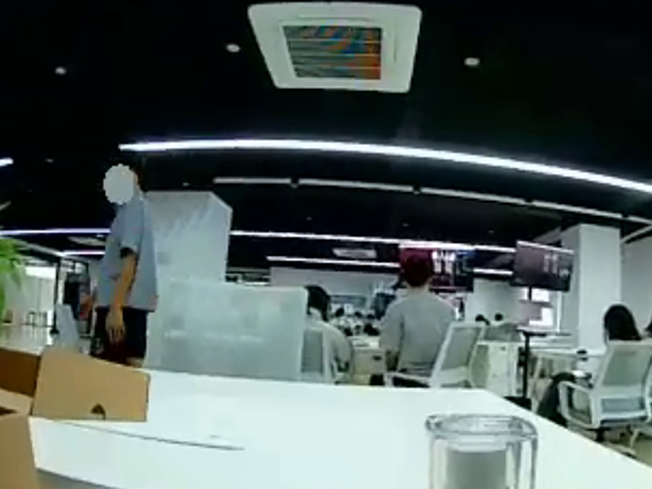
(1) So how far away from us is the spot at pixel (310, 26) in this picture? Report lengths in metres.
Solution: 2.4
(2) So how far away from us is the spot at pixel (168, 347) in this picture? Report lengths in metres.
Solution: 1.2
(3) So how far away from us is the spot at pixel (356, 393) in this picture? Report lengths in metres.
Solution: 0.9
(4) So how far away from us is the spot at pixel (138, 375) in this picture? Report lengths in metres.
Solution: 0.3
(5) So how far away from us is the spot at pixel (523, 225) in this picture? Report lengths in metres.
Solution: 5.1
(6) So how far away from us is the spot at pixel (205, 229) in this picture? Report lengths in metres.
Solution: 5.8
